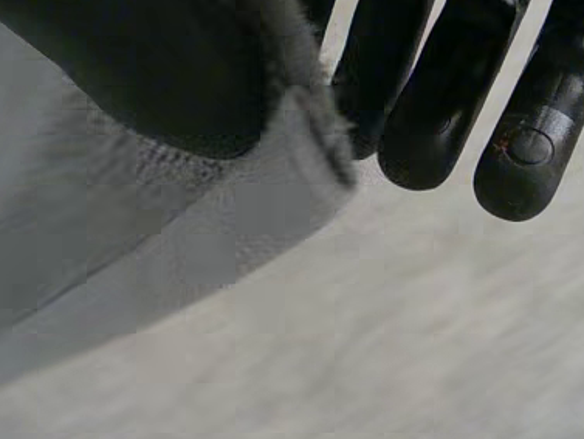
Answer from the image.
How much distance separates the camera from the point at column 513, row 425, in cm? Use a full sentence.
The point at column 513, row 425 appears at a camera distance of 63.0 cm.

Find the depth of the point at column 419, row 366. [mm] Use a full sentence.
The z-distance from the camera to the point at column 419, row 366 is 617 mm.

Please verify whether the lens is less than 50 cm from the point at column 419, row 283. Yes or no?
No

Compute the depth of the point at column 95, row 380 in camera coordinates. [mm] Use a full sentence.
The distance from the camera to the point at column 95, row 380 is 563 mm.

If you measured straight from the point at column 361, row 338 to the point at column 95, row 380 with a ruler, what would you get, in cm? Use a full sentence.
Going straight from the point at column 361, row 338 to the point at column 95, row 380 covers 25.2 cm.

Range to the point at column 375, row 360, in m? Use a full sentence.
Measured from the camera, the point at column 375, row 360 is 0.609 m away.

